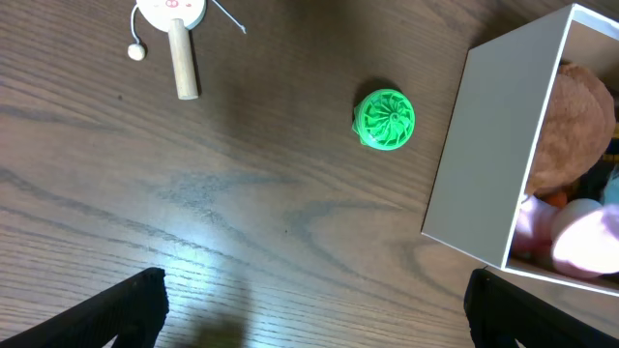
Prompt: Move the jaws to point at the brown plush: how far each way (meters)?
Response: right by 0.202 metres; up by 0.005 metres

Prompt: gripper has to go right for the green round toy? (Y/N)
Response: Y

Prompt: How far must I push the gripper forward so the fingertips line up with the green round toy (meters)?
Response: around 0.183 metres

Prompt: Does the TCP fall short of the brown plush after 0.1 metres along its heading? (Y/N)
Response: Y

